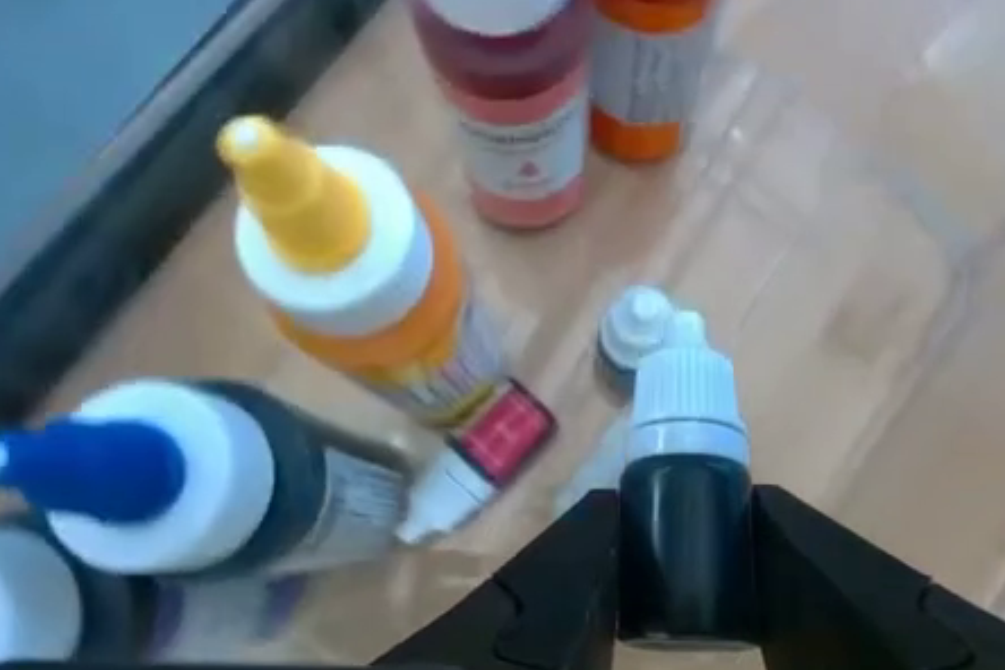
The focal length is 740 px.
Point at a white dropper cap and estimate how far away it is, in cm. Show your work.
Position in the image: (686, 404)
Endpoints: (637, 385), (734, 388)
Apparent span = sqrt((734 - 637)^2 + (388 - 385)^2) = 97 px
Real span ≈ 1.4 cm
Distance = focal length * real span / apparent span = 740 * 1.4 / 97 = 10.7 cm
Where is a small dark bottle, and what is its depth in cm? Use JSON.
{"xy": [686, 555], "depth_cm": 9.4}
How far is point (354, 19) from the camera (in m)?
0.231
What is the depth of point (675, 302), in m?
0.216
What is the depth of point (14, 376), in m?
0.193
